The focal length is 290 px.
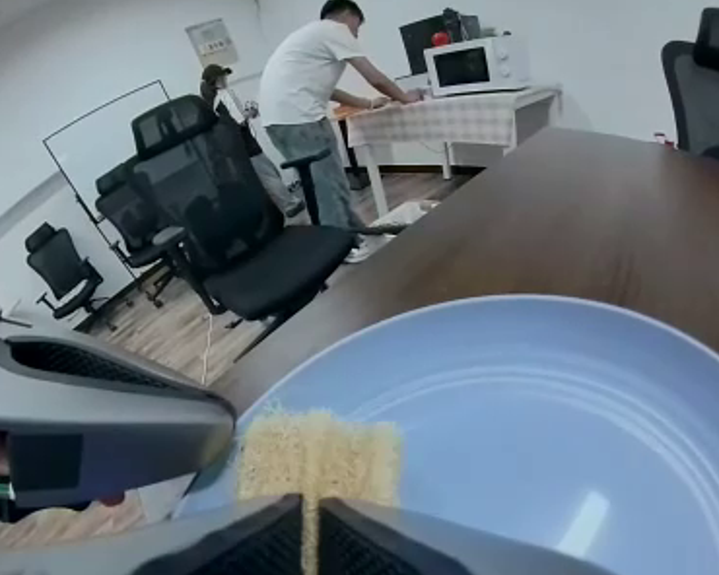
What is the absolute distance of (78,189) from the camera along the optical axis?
6.337 ft

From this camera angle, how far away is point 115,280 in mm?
2507

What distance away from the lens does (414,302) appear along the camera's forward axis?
207 mm

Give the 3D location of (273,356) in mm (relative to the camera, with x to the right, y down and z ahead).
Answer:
(-60, 47, 196)

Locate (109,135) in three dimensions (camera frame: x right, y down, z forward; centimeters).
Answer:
(-215.8, -153.0, 205.8)

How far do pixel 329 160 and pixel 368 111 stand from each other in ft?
1.806

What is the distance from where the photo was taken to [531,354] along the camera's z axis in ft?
0.439

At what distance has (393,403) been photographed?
0.442 ft

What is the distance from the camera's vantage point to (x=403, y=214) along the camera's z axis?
1650 millimetres

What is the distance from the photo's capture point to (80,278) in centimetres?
214.9

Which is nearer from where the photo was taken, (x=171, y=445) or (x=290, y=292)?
(x=171, y=445)

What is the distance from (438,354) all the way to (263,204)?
1.278 m

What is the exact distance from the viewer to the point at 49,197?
6.383ft

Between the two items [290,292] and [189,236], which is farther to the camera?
[189,236]

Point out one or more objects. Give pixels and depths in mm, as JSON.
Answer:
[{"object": "sponge", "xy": [321, 447], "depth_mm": 107}]

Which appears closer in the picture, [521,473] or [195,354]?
[521,473]

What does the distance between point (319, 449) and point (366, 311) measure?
11.7 cm

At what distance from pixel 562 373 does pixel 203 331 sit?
1.959 m
